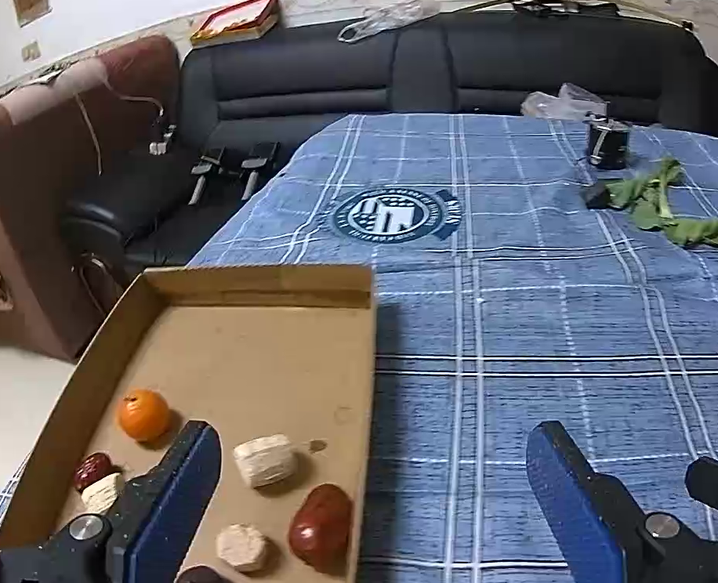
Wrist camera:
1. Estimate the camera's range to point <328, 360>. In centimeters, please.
34.4 cm.
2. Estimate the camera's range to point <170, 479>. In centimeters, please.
8.9 cm.
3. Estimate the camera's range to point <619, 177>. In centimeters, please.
53.4 cm.
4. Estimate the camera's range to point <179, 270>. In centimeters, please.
39.0 cm.
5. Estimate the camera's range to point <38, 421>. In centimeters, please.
134.0 cm.
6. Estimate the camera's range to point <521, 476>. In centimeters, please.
25.5 cm.
